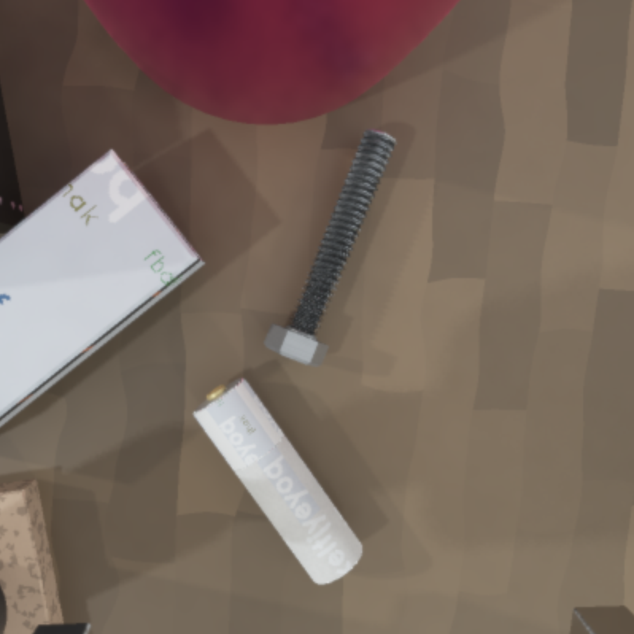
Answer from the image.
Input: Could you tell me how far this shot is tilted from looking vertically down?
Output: 7°.
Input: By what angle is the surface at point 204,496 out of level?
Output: 0°.
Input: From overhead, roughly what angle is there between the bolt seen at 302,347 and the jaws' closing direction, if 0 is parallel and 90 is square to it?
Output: 67°.
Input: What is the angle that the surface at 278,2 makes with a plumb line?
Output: 0°.
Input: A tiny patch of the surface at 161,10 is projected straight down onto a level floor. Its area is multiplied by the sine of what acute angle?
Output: 1°.
